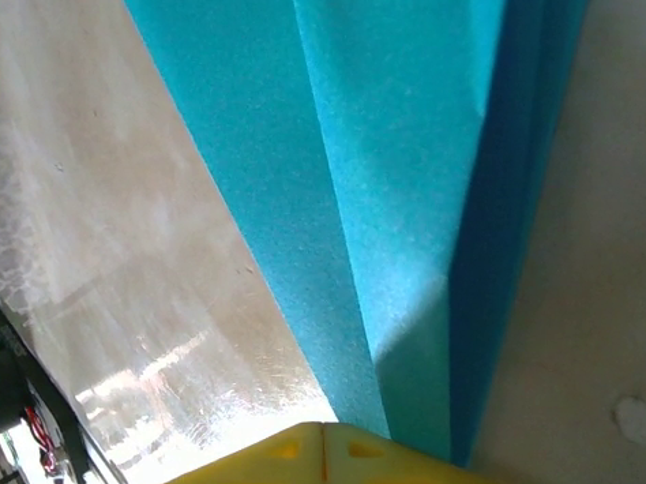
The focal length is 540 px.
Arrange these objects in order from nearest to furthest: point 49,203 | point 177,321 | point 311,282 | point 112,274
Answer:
point 311,282
point 177,321
point 112,274
point 49,203

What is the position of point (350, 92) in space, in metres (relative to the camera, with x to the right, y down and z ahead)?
(0.004, -0.019, 0.070)

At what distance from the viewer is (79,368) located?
0.265 metres

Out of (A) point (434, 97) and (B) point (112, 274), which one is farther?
(B) point (112, 274)

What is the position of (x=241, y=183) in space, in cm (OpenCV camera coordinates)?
(-1.4, -1.0, 9.6)

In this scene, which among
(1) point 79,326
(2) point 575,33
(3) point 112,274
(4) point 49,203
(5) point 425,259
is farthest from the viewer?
(1) point 79,326

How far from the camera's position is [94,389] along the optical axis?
25.4 cm

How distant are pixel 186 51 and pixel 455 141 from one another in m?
0.056

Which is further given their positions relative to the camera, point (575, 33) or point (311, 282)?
point (311, 282)

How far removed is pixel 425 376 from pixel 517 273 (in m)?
0.023

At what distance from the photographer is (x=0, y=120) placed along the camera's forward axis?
0.218 metres

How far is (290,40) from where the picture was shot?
2.97 inches

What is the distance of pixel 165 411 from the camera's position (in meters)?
0.183

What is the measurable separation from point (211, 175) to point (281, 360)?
0.134ft

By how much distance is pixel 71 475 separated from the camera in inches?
14.01

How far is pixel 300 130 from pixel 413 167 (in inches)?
0.82

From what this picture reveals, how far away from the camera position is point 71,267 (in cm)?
21.2

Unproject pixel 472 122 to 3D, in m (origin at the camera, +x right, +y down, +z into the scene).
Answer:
(0.016, -0.013, 0.060)

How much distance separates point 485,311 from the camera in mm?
68

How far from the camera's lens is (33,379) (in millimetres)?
353

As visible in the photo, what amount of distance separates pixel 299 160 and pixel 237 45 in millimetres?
21

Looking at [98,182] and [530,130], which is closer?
[530,130]

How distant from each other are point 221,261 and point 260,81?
46 millimetres
